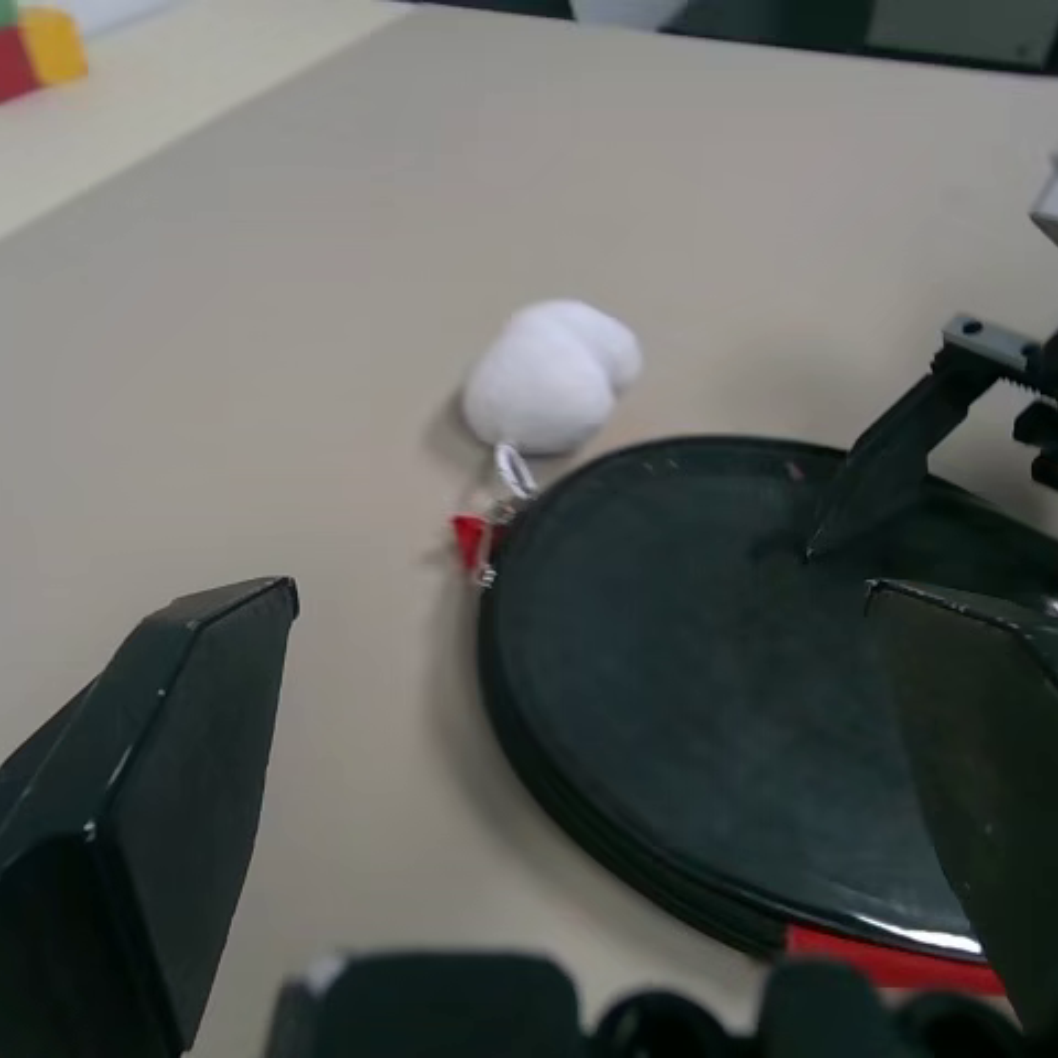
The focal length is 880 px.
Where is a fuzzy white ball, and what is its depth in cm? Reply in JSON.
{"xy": [538, 395], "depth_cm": 29.5}
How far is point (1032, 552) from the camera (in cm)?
25.9
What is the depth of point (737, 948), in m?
0.19
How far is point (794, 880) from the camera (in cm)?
18.7
